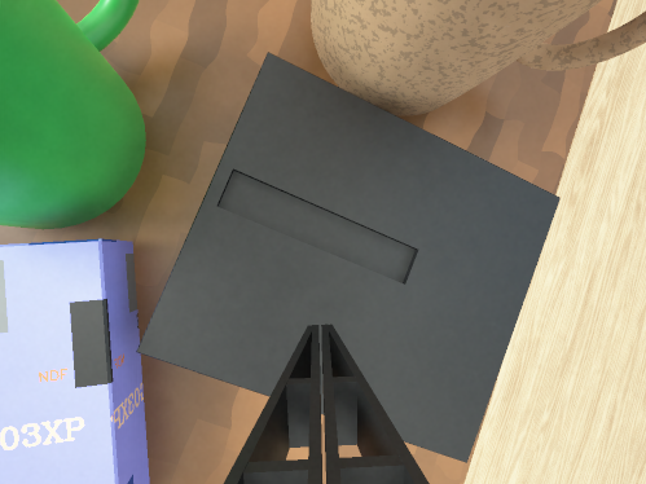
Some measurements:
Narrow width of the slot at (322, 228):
16 mm
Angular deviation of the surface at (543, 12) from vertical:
1°
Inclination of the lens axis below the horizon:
81°
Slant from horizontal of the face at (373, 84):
85°
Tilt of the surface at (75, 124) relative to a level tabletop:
90°
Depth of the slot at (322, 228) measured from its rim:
3 mm
